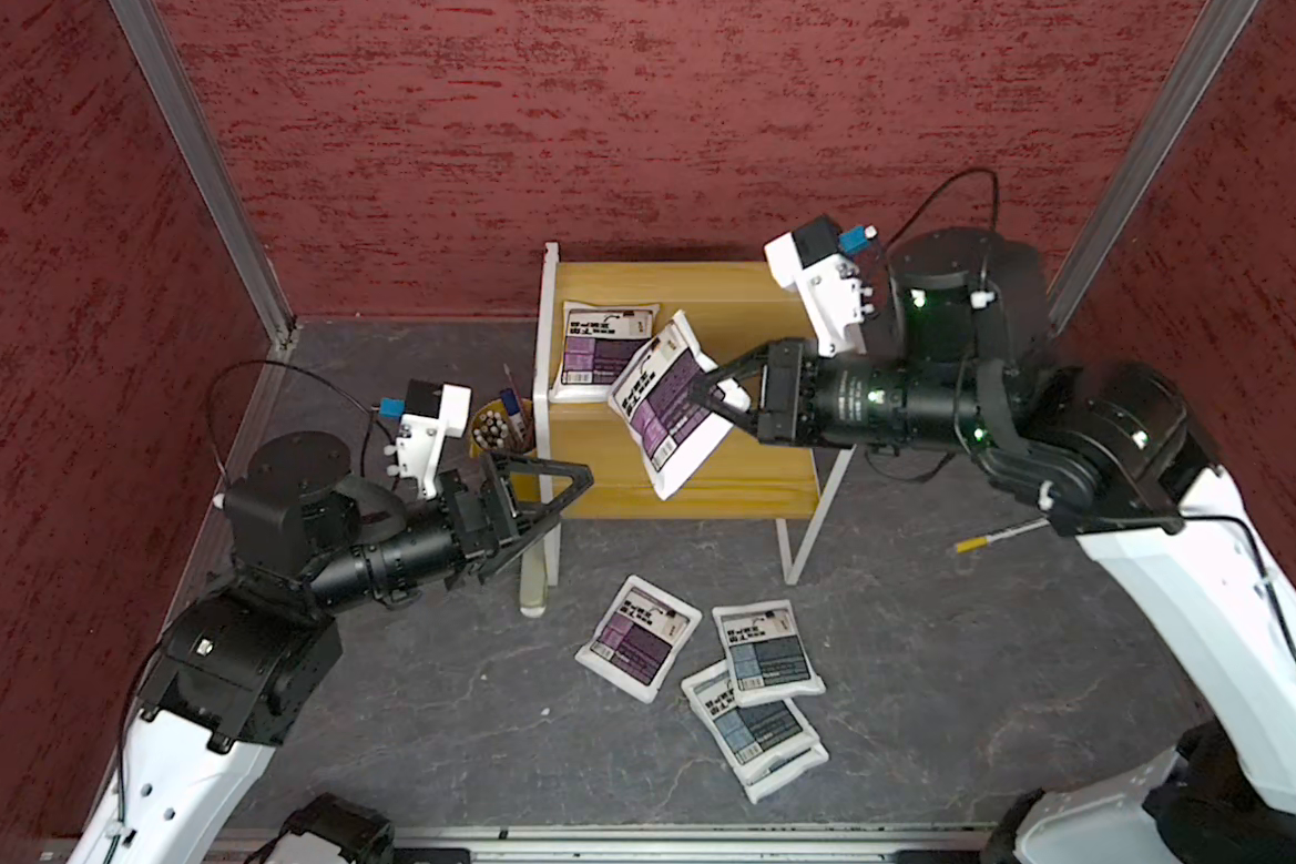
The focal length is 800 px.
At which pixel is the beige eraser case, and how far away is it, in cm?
(533, 566), 92.8 cm
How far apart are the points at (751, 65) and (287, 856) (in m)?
0.91
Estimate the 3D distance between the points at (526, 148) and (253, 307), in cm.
50.5
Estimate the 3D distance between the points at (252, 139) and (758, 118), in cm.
64.5
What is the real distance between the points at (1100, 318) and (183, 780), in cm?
119.3
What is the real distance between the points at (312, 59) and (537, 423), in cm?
56.9
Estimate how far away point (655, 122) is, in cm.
100.2
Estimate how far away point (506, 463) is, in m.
0.53
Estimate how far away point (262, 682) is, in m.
0.44
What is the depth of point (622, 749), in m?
0.84
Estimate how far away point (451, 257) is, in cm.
117.8
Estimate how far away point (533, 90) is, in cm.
97.3
